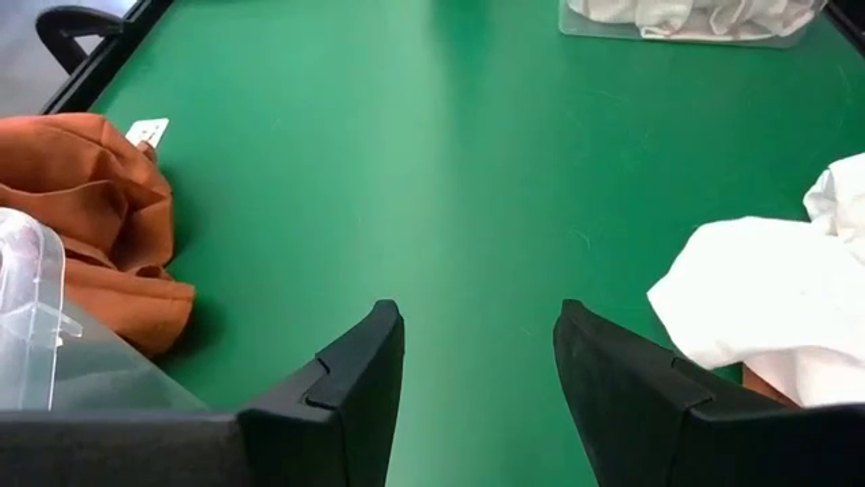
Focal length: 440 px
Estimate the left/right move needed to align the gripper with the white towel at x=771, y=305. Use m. Right 0.139 metres.
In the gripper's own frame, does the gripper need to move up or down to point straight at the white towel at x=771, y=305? Down.
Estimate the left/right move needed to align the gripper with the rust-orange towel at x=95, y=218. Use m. Left 0.221 metres.
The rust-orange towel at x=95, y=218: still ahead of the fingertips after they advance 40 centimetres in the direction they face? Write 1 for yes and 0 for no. 0
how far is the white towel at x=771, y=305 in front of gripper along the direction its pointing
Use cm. Around 7.7 centimetres.
